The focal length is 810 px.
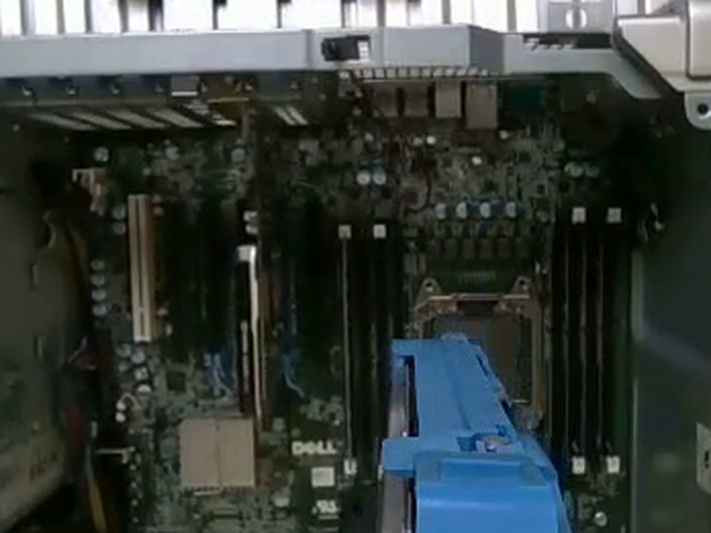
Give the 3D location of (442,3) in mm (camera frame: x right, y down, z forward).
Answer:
(53, -160, 492)

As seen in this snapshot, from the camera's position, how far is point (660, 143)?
0.423 meters

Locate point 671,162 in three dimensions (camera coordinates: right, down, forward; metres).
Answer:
(0.161, -0.053, 0.407)

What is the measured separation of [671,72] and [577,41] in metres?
0.041

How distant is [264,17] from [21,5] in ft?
0.486

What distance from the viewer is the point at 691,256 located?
1.229 ft

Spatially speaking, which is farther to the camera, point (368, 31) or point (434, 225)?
point (434, 225)

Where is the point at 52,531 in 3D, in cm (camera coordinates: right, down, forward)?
(-17.7, 15.5, 47.2)

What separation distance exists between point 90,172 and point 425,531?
407 millimetres

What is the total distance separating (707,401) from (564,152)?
17.6 cm

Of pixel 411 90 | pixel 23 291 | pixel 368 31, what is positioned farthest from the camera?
pixel 411 90

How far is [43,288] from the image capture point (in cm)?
44.6

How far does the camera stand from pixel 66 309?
475mm

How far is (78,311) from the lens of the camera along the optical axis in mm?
487

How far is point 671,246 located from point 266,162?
0.232m

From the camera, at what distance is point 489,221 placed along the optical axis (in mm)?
482

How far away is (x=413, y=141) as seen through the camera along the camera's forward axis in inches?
18.65

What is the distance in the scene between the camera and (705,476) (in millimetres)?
366

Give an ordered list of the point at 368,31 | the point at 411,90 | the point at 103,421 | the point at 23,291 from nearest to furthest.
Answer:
the point at 368,31, the point at 23,291, the point at 411,90, the point at 103,421

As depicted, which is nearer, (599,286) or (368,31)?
(368,31)

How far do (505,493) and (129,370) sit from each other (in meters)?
0.414

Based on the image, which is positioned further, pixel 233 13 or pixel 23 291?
pixel 233 13

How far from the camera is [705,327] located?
1.184ft
